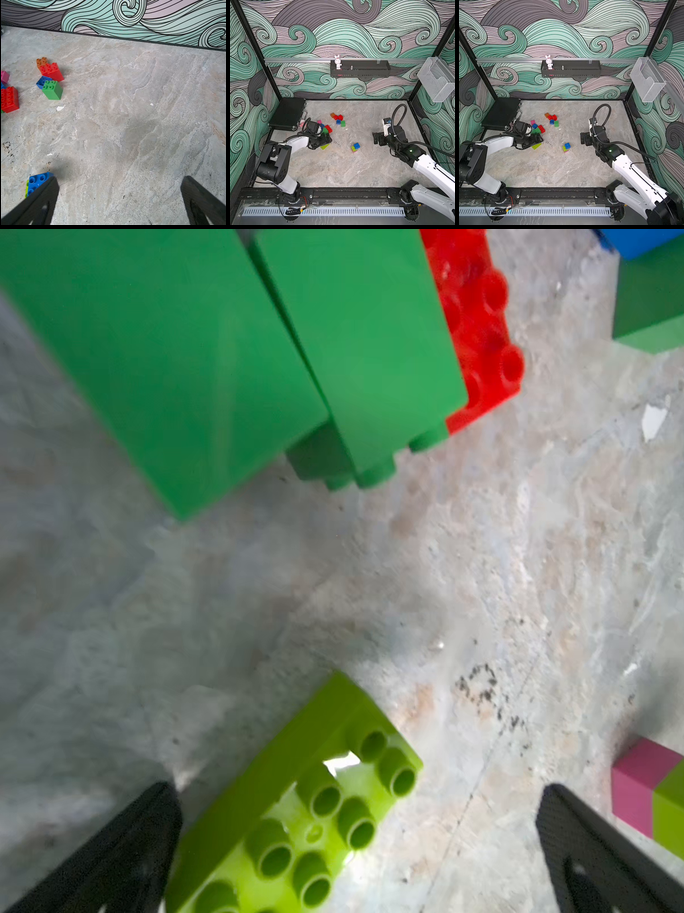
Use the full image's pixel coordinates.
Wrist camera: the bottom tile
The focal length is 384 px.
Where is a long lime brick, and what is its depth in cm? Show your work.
Position in the image: (308, 810)
Endpoints: (238, 776), (341, 871)
Size in pixels = √((341 - 238)² + (871 - 776)²) = 140 px
True size ≈ 3.6 cm
Depth = focal length × true size / size in pixels = 384 × 3.6 / 140 = 9.9 cm
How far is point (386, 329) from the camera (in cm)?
7.1
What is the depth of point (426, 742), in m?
0.14
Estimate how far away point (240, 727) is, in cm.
10.2
